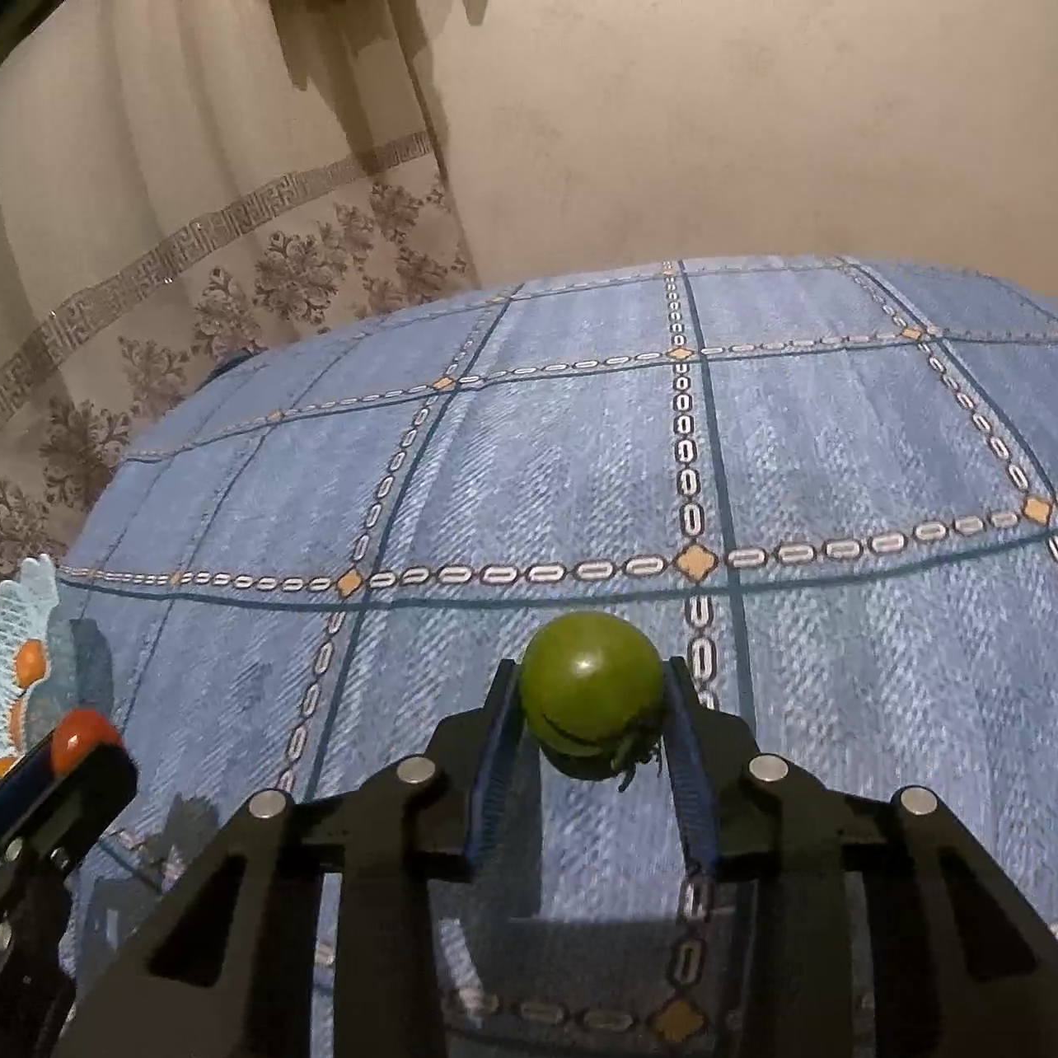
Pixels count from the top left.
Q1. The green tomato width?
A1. 3.2 centimeters

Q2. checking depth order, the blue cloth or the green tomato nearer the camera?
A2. The green tomato

